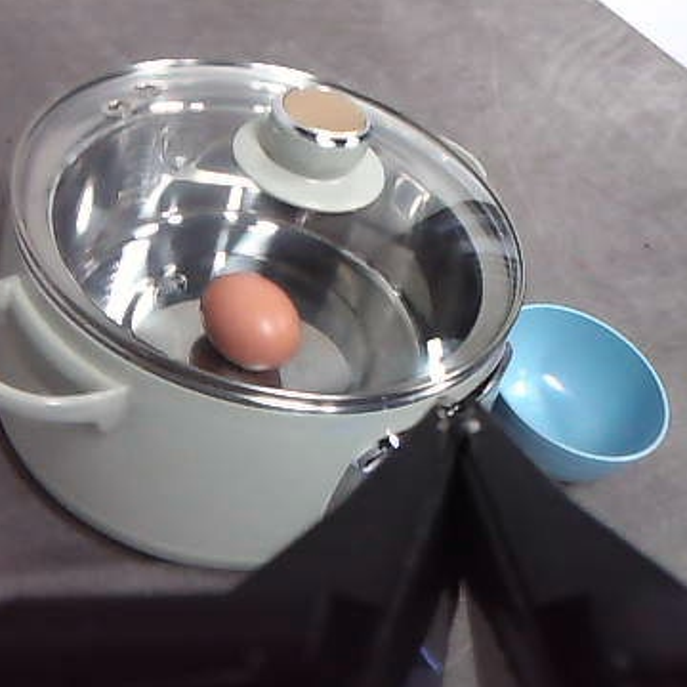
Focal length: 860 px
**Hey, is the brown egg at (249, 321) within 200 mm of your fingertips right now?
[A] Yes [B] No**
B

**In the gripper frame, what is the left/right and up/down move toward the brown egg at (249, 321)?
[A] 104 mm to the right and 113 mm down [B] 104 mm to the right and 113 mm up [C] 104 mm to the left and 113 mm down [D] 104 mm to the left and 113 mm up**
C

